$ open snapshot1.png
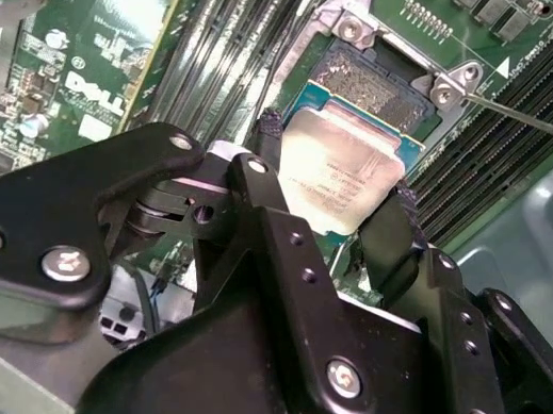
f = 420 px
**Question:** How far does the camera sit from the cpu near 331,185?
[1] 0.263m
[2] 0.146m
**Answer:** 2

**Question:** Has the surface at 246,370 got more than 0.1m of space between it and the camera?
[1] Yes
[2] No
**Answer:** 2

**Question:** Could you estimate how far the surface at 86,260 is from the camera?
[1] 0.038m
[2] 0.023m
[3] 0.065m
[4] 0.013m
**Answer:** 3

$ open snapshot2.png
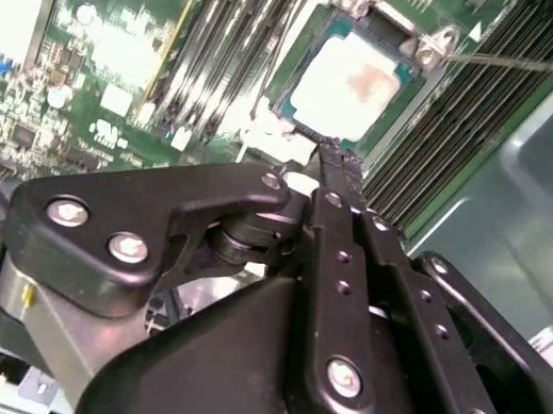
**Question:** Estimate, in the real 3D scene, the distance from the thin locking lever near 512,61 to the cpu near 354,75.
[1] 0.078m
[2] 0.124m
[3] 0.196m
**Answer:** 1

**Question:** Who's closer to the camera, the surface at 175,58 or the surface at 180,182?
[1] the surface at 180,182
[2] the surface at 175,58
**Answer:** 1

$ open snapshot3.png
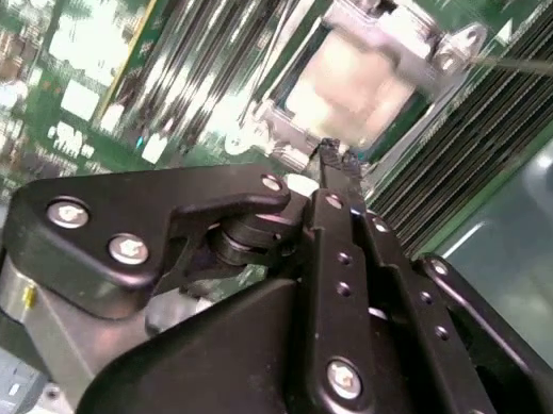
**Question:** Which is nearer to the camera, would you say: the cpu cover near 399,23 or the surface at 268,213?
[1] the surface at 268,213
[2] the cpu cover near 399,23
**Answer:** 1

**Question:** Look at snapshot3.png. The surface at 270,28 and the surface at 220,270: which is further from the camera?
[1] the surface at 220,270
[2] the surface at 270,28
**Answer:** 2

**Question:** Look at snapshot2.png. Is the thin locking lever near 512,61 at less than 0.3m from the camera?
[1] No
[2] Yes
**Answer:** 2

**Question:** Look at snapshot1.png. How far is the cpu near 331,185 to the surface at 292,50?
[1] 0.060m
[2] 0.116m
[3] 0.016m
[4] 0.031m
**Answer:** 1

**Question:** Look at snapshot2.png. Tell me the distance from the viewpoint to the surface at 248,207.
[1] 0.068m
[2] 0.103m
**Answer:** 2

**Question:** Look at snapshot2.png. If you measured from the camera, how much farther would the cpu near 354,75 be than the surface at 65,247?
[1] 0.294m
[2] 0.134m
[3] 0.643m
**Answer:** 2

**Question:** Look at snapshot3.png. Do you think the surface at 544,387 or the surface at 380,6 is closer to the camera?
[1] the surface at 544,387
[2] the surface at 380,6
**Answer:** 1

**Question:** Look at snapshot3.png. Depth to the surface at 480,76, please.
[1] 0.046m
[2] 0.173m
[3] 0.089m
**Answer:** 2

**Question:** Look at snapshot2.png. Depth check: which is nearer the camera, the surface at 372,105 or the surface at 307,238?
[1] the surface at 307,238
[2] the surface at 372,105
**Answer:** 1

